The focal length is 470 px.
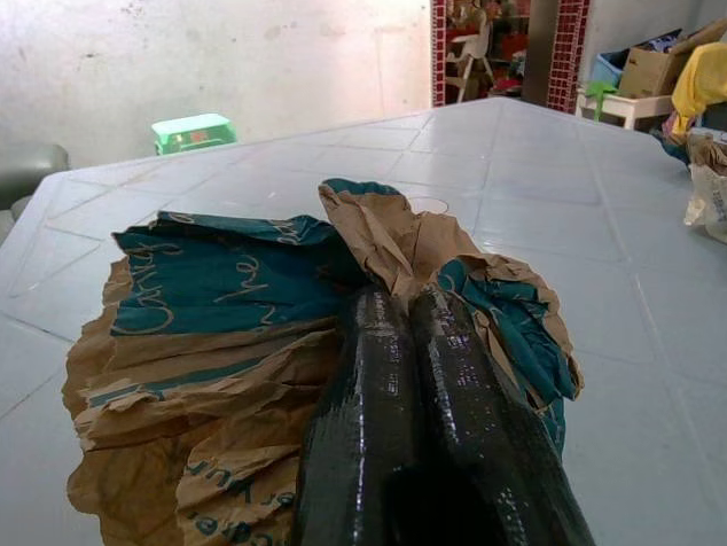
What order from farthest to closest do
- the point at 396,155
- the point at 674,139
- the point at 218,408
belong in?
the point at 396,155 > the point at 674,139 > the point at 218,408

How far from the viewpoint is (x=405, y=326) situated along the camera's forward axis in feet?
0.268

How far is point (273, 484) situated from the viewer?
0.282 ft

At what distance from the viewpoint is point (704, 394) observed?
225mm

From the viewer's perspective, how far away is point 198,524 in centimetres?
8.0

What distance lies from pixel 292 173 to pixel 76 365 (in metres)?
0.509

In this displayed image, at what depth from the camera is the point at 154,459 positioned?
0.096m

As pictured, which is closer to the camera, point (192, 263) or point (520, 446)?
point (520, 446)

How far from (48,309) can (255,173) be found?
321 mm

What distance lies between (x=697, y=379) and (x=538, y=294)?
17.1cm

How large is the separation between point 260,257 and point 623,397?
0.649ft

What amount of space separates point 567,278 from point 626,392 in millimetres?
112

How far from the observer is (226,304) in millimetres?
114

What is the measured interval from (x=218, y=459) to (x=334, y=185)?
0.251 feet

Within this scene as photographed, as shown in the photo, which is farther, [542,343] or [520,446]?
[542,343]

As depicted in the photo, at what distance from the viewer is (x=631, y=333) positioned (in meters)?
0.269

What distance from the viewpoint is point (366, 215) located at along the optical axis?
0.120 metres

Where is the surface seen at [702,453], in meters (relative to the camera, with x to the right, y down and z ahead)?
(0.144, 0.077, 0.196)

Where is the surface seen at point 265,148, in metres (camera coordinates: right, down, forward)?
(-0.154, -0.194, 0.727)

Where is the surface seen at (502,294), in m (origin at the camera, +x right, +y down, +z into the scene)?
(0.037, 0.006, 0.126)

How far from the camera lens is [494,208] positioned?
447 mm

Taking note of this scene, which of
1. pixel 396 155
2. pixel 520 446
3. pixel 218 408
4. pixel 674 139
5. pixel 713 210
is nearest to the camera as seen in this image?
pixel 520 446

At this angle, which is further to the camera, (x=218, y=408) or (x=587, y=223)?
(x=587, y=223)
